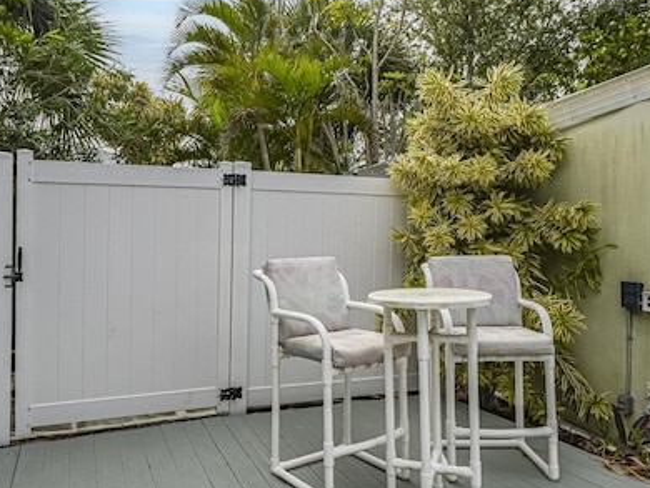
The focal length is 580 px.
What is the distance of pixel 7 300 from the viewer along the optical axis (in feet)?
10.1

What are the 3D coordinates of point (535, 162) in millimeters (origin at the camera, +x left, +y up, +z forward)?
(-1296, 506, 3671)

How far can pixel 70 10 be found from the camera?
4.37 meters

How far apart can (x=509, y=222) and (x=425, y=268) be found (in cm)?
112

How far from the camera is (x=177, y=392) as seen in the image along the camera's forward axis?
11.6 ft

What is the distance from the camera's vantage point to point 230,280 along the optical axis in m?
3.70

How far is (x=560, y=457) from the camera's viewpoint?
3151 millimetres

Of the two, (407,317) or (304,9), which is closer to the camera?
(407,317)

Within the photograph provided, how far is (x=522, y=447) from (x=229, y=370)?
5.77ft

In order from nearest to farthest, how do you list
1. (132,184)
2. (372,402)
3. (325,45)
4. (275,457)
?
(275,457) → (132,184) → (372,402) → (325,45)

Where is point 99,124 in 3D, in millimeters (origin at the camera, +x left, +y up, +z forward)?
(1736, 922, 4379)

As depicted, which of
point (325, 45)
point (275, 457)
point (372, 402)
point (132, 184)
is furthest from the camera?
point (325, 45)

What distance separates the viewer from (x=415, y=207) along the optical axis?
13.1 ft

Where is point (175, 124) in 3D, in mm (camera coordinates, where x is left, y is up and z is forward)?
(1944, 1560, 7463)

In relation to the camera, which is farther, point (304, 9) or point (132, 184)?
point (304, 9)

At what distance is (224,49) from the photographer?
22.2 ft

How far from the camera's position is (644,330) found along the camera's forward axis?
3359mm

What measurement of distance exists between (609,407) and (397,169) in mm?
1947

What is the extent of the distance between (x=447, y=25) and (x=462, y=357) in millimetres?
6408

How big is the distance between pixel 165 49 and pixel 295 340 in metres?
5.62

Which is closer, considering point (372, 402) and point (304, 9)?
point (372, 402)

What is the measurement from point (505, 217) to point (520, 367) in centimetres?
112

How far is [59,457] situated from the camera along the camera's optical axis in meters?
2.96
